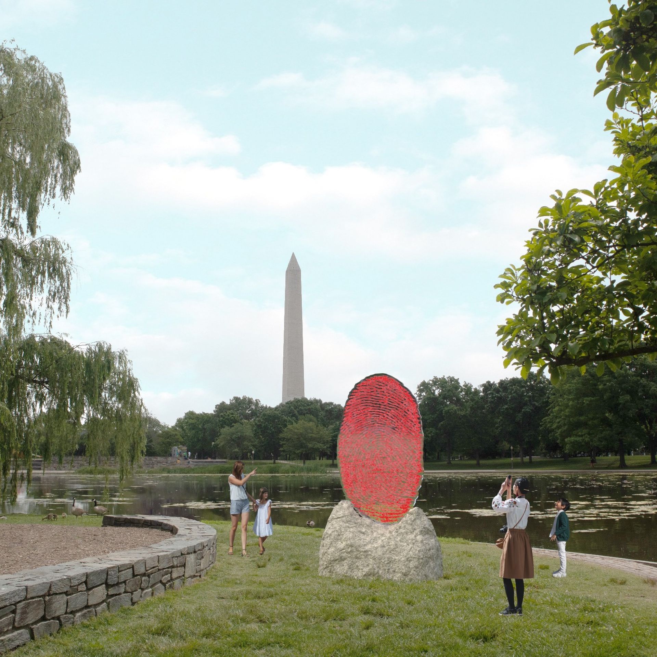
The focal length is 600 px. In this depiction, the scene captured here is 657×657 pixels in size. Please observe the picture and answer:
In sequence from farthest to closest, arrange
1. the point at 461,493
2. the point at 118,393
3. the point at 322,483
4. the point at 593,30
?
the point at 322,483
the point at 461,493
the point at 118,393
the point at 593,30

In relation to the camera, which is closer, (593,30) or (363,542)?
(593,30)

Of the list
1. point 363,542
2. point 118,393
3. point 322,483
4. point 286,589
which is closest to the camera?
point 286,589

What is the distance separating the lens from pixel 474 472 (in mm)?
52344

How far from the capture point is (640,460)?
57.0 meters

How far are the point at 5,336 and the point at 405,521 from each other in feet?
30.3

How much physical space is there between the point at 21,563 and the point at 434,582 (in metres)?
5.61

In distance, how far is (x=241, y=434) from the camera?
76375 mm

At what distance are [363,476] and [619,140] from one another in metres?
6.43

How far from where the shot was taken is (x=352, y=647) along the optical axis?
5547 millimetres

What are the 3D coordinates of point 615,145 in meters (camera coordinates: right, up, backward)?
(2.87, 1.83, -5.94)

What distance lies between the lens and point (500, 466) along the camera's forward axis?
2486 inches

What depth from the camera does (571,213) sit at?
5039 millimetres

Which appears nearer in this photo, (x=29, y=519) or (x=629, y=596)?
(x=629, y=596)

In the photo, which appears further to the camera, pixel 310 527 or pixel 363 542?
pixel 310 527

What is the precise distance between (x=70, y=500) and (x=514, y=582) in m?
25.4

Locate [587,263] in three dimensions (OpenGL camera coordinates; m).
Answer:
(2.38, 0.59, -5.46)

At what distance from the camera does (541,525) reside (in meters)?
17.9

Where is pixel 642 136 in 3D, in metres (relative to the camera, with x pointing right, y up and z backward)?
(2.94, 1.79, -5.57)

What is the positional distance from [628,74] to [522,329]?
2.23 meters

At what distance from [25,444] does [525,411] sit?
179 ft

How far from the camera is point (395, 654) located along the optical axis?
5.41 meters

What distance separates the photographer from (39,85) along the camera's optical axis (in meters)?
14.3
